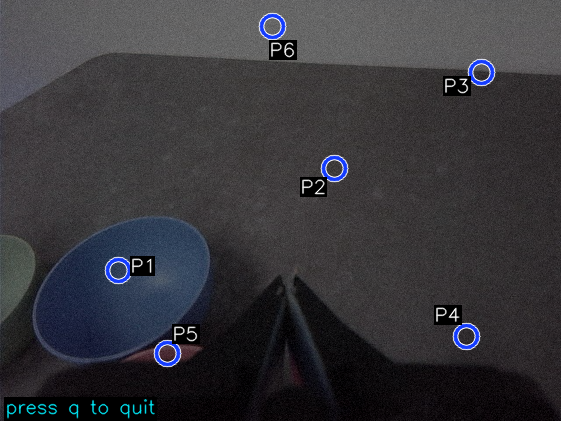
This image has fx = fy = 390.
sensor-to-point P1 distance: 16 inches
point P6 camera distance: 30 inches
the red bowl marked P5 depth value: 11 inches
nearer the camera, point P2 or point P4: point P4
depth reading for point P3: 26 inches
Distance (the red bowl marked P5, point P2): 13 inches
